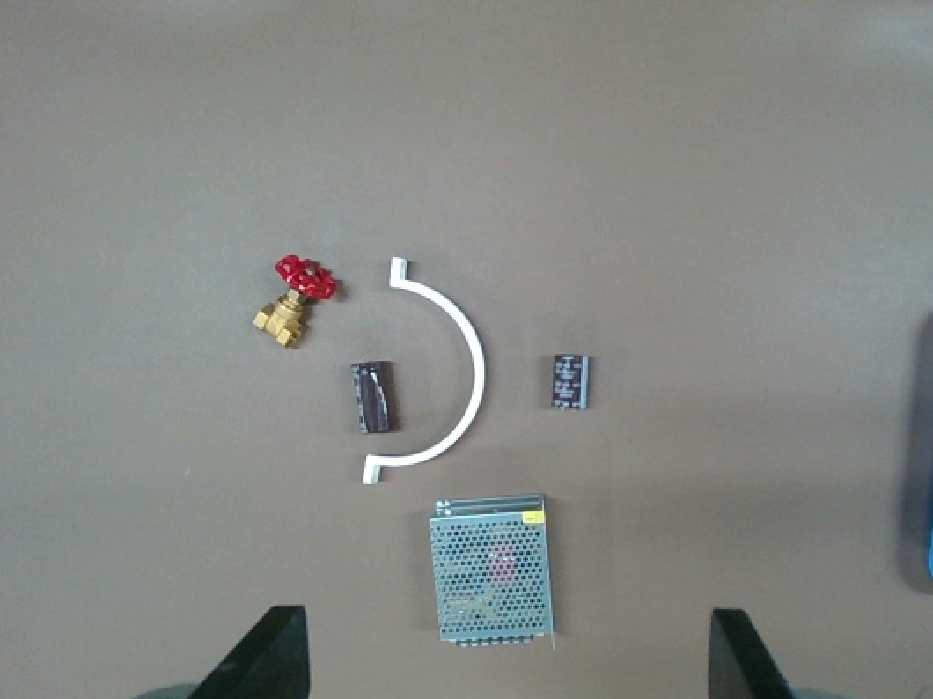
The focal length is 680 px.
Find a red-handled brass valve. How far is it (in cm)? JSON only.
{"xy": [308, 282], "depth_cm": 56.0}
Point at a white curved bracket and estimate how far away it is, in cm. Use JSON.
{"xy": [398, 266], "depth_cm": 58.2}
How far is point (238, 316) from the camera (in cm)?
60.5
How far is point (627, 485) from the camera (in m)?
0.617
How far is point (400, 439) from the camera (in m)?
0.613
